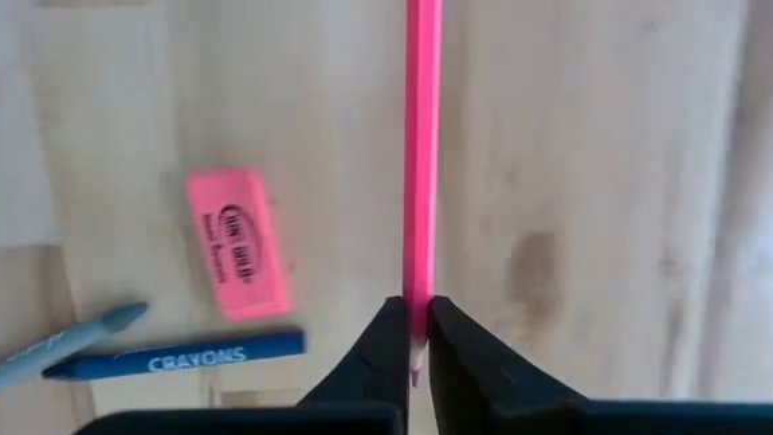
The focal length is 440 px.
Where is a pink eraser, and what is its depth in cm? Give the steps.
Location: (239, 243)
Endpoints: (221, 170), (255, 318)
Size in the image = √((255 − 221)² + (318 − 170)²) = 152 px
Real size ≈ 4.9 cm
Distance from the camera = focal length × real size ÷ size in the image = 440 × 4.9 ÷ 152 = 14.2 cm
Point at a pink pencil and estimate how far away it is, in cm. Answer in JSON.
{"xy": [422, 148], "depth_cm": 9.6}
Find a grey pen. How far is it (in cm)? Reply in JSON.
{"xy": [42, 353], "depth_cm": 14.0}
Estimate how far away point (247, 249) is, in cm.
13.9
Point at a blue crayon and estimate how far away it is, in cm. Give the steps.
Location: (175, 357)
Endpoints: (43, 373), (304, 343)
Size in the image = √((304 − 43)² + (373 − 343)²) = 263 px
Real size ≈ 8.7 cm
Distance from the camera = focal length × real size ÷ size in the image = 440 × 8.7 ÷ 263 = 14.6 cm
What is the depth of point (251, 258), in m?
0.14
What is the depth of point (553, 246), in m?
0.15
